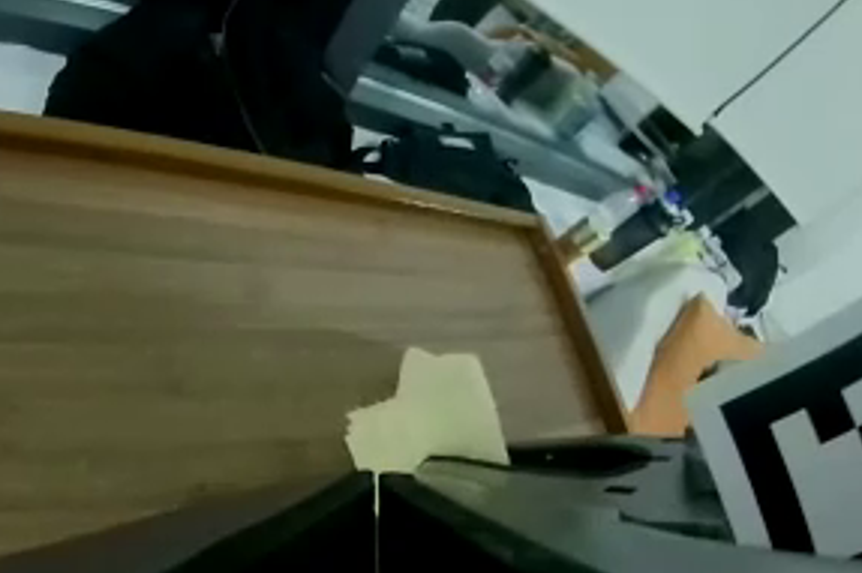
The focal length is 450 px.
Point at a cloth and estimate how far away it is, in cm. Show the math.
Location: (424, 412)
Edge pixels: (349, 416), (493, 403)
Apparent size = √((493 - 349)² + (416 - 403)²) = 145 px
Real size ≈ 6.2 cm
Distance = focal length · real size / apparent size = 450 · 6.2 / 145 = 19.2 cm
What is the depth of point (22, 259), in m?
0.15
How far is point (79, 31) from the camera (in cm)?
53.7
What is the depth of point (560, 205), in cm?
112.7
